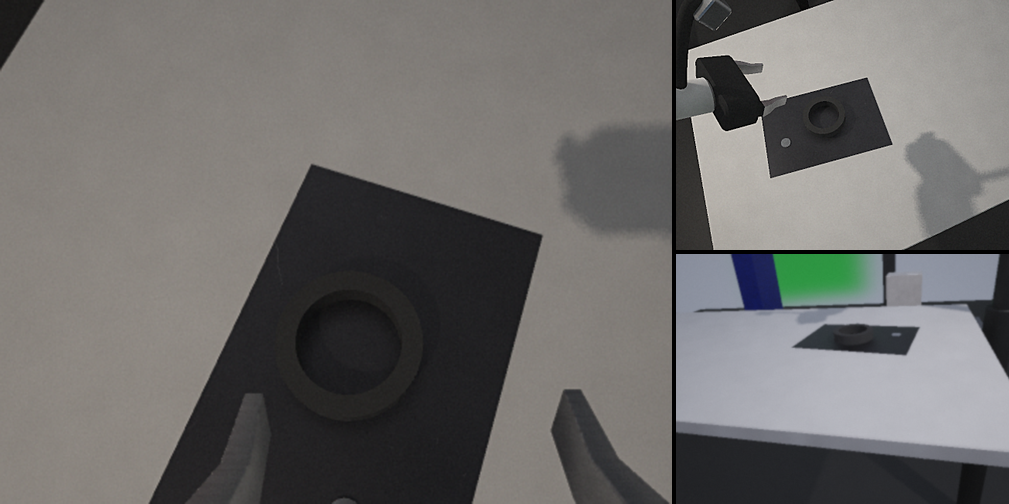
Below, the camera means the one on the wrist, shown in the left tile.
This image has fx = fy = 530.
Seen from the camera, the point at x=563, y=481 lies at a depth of 350 millimeters.
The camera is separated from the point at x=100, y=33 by 545 millimeters.
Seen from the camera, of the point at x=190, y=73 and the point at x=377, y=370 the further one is the point at x=190, y=73.
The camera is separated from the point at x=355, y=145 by 470 millimeters.
